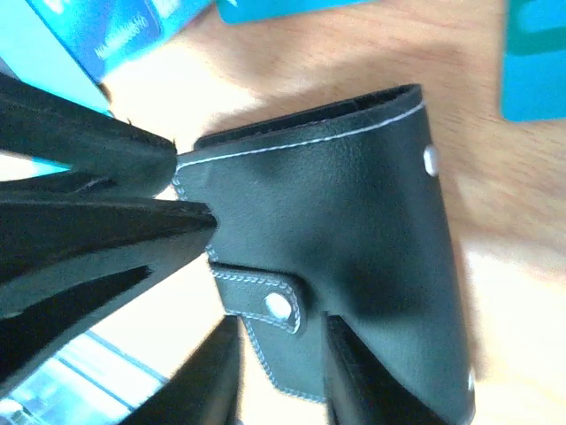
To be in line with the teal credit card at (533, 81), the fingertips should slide 5 centimeters right.
